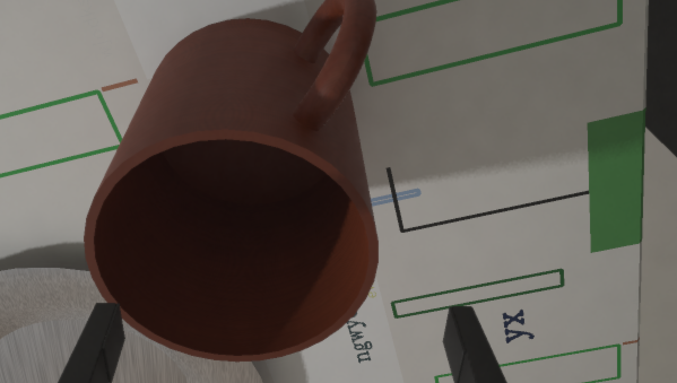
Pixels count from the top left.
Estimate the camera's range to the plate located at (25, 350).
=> 33.7 cm
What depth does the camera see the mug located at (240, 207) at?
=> 28.9 cm
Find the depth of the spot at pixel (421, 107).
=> 27.5 cm
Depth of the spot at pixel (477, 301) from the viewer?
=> 33.9 cm
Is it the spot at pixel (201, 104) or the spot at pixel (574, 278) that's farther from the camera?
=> the spot at pixel (574, 278)
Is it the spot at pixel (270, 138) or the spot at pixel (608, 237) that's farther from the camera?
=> the spot at pixel (608, 237)
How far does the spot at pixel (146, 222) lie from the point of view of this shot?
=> 23.8 cm
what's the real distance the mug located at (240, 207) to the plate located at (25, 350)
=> 15.7 cm
